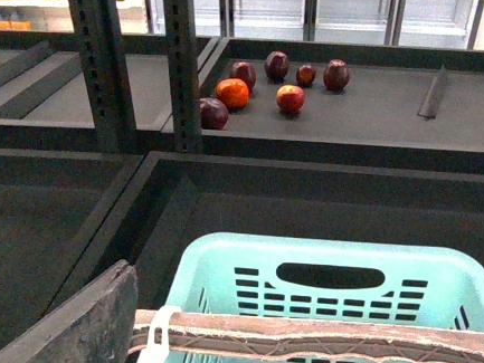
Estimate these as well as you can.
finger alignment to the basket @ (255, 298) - left by 3 centimetres, down by 28 centimetres
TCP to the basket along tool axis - 27 centimetres
